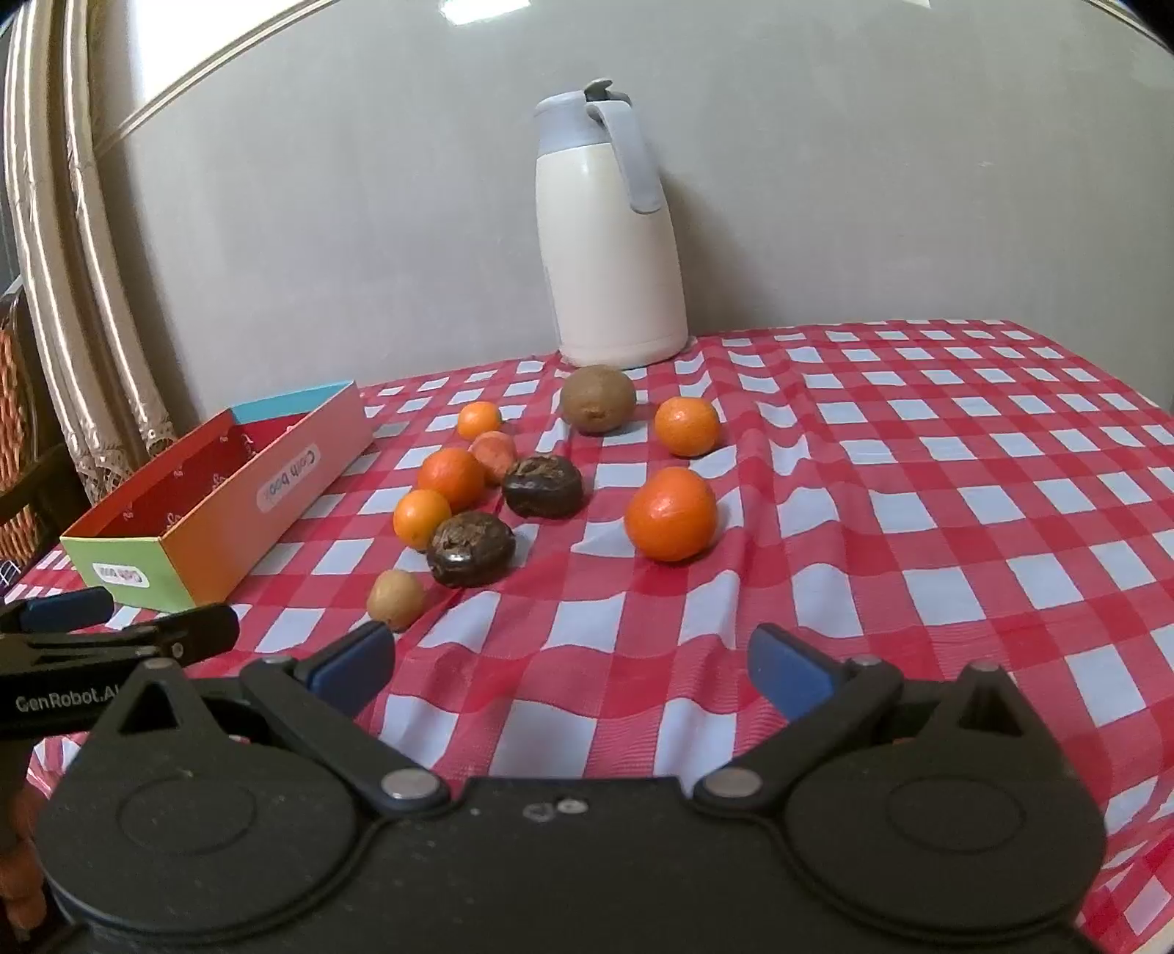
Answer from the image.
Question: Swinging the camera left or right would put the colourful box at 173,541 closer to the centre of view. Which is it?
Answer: Left

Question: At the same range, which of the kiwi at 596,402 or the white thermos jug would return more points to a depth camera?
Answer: The white thermos jug

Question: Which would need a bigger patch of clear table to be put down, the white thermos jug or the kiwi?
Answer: The white thermos jug

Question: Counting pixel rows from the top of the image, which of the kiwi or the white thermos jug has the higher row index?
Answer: The kiwi

